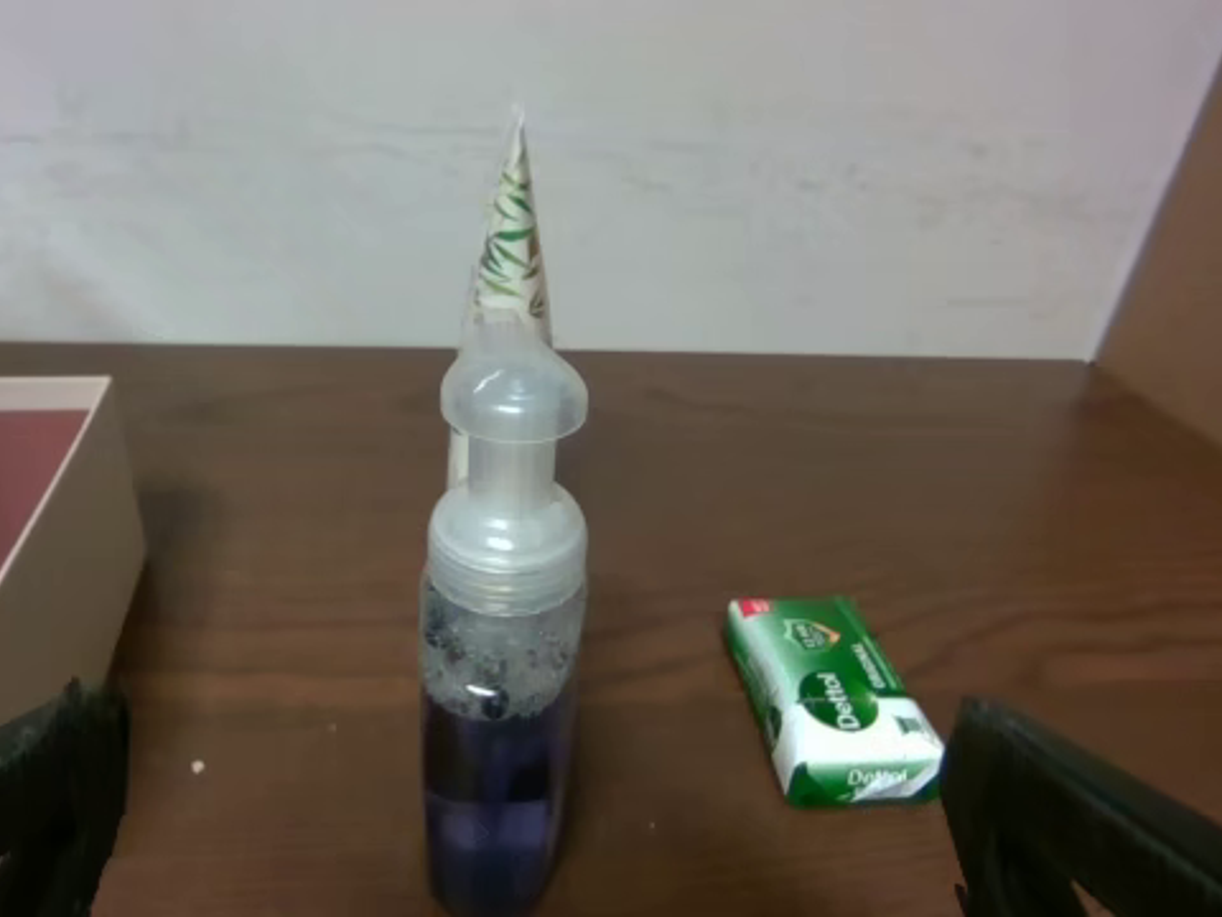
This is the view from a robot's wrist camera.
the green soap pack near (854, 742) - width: 5.5 cm
